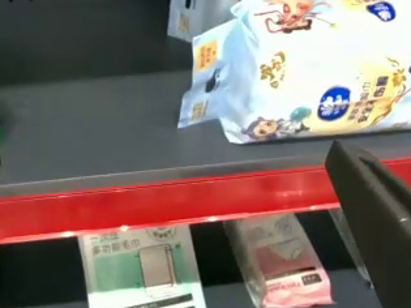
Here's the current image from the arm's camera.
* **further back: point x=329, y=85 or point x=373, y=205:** point x=329, y=85
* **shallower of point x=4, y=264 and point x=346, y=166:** point x=346, y=166
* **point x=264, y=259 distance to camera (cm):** 72
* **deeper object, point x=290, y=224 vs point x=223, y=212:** point x=290, y=224
